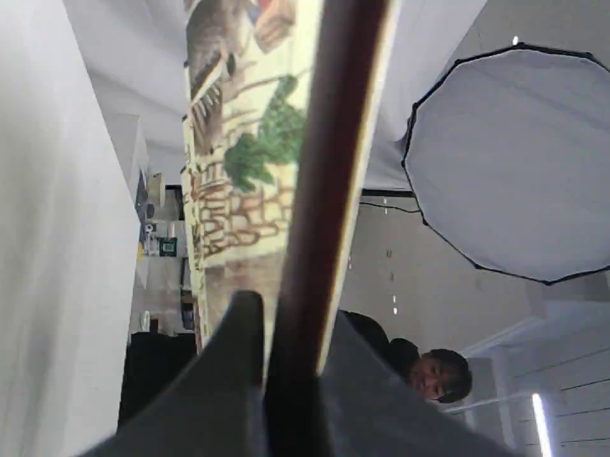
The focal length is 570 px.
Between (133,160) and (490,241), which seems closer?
(133,160)

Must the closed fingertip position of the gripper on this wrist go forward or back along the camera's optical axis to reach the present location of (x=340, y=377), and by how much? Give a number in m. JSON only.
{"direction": "back", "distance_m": 0.038}

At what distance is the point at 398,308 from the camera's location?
18.627 ft

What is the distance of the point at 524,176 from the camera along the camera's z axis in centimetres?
204.1

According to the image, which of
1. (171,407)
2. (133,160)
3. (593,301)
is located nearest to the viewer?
(171,407)

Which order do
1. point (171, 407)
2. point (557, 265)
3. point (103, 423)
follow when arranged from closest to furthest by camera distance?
1. point (171, 407)
2. point (103, 423)
3. point (557, 265)

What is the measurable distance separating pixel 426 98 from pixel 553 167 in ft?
1.636

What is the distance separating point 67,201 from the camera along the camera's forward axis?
17.33 inches

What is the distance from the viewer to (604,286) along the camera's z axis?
375.6cm

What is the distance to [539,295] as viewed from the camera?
3.854 m

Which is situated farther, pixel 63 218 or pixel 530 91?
pixel 530 91

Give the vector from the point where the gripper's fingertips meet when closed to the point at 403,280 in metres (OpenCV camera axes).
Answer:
(0.950, 0.477, 5.495)

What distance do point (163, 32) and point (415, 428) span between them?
5.220ft

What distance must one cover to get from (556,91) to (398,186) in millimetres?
658

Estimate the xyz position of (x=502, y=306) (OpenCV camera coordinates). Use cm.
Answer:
(140.1, 55.0, 424.9)

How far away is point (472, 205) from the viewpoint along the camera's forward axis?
80.71 inches

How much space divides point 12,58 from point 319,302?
0.302 m

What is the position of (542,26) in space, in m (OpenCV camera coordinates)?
(1.364, -1.166, 3.348)

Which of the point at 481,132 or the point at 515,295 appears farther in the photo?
the point at 515,295

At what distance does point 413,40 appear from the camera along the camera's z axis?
174.4cm

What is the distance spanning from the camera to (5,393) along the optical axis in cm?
33.6

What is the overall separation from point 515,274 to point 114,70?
1.440 metres

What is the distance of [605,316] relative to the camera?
386.4cm

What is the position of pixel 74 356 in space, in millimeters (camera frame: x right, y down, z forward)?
(-197, 109, 487)

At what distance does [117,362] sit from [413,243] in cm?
496.6

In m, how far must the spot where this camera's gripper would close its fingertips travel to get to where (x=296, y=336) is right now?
0.037

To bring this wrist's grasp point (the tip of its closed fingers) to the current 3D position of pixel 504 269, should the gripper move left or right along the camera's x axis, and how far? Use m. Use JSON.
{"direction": "right", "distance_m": 0.673}
